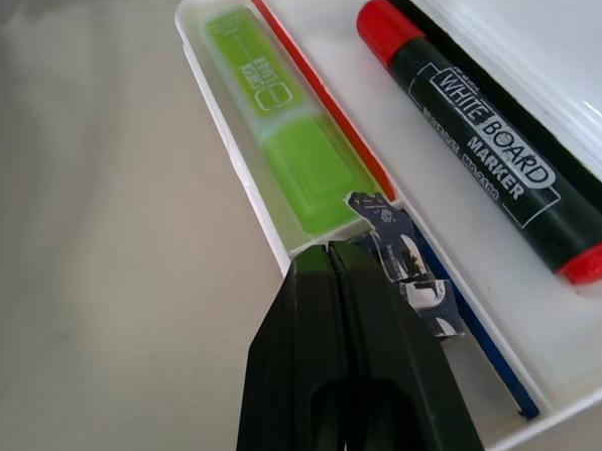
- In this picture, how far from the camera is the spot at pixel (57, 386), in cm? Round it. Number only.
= 13
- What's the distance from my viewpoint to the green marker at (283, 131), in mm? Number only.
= 126
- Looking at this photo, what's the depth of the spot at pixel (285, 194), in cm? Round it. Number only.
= 12
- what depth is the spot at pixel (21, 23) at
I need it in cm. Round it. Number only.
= 24
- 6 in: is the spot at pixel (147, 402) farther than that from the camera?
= No.
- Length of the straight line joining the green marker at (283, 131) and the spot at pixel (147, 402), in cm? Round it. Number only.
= 9
